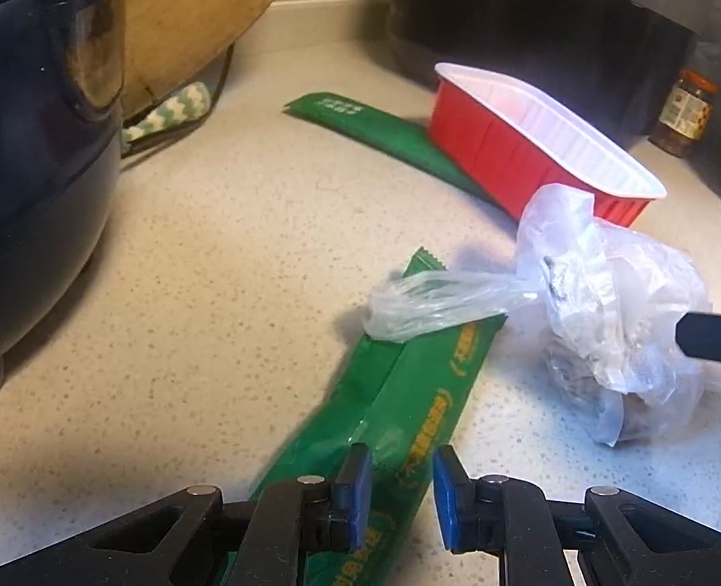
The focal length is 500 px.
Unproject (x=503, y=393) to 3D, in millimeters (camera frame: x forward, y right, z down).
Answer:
(223, 66, 46)

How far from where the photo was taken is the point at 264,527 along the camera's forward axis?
0.08 m

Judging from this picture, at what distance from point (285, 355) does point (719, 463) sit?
233mm

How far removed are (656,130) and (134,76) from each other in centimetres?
58.5

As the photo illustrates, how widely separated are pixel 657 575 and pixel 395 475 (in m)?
0.11

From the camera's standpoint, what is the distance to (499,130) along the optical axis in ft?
0.98

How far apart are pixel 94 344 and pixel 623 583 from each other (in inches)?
8.68

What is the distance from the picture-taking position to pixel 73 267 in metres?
0.19

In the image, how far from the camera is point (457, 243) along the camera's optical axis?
302 mm

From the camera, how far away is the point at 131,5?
276mm

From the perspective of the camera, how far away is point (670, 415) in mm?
193

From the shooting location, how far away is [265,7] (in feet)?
1.10

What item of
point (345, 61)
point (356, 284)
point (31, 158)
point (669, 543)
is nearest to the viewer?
point (669, 543)

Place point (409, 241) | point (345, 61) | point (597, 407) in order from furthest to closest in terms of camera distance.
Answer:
point (345, 61)
point (409, 241)
point (597, 407)

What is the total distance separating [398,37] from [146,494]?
49.0cm

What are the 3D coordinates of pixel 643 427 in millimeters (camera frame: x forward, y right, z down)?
(203, 133, 62)

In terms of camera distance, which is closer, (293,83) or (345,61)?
(293,83)

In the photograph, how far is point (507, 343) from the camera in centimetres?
24.5

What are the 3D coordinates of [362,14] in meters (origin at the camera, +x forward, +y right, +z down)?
(0.589, -0.003, -0.369)

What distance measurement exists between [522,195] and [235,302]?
0.18m

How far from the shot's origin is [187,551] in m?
0.07

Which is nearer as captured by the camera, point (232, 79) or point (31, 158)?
point (31, 158)
